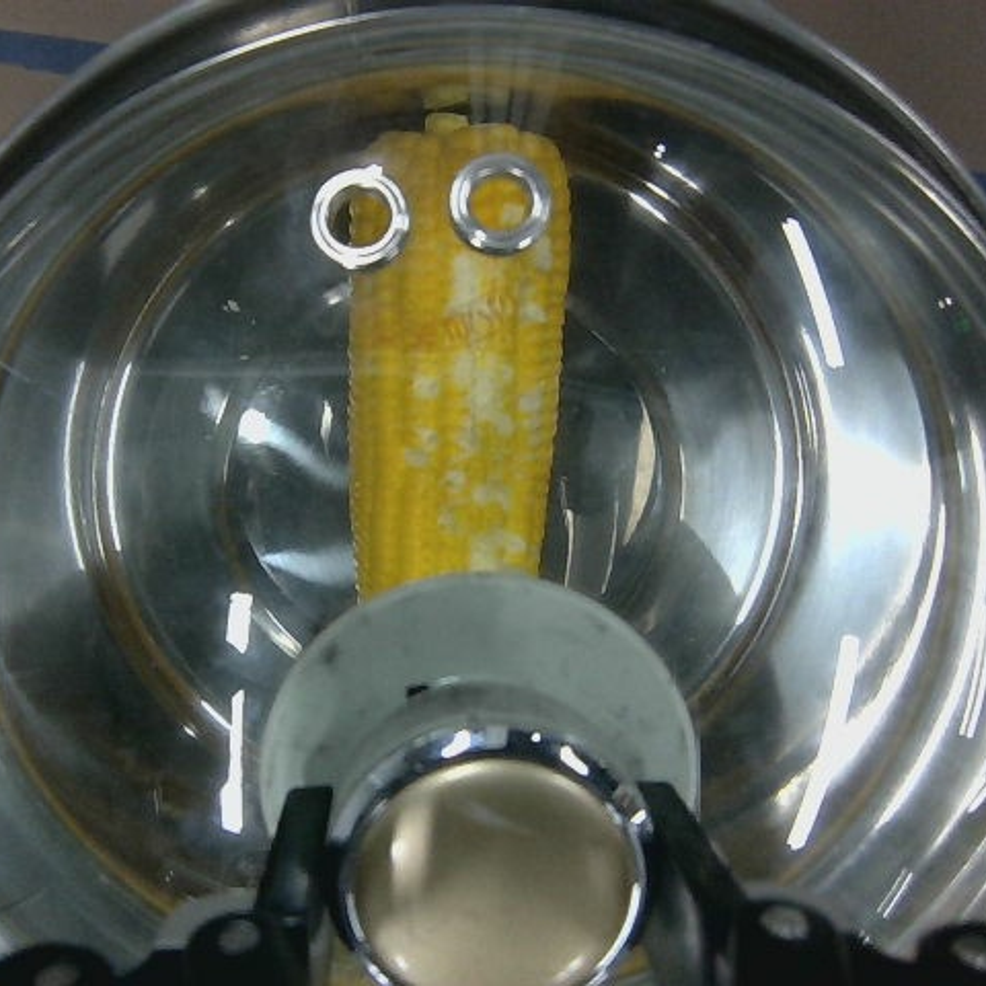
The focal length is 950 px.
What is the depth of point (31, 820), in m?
0.224
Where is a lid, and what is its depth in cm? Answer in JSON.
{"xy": [816, 411], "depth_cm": 23.8}
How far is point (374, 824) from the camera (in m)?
0.120
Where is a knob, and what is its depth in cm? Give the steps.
Pixel: (487, 882)
Edge pixels: (346, 868), (643, 868)
Size in pixels = 643 - 346 = 297 px
True size ≈ 3.8 cm
Distance from the camera = focal length * true size / size in pixels = 950 * 3.8 / 297 = 12.2 cm
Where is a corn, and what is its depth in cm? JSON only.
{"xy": [454, 411], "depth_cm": 21.7}
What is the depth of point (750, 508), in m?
0.259
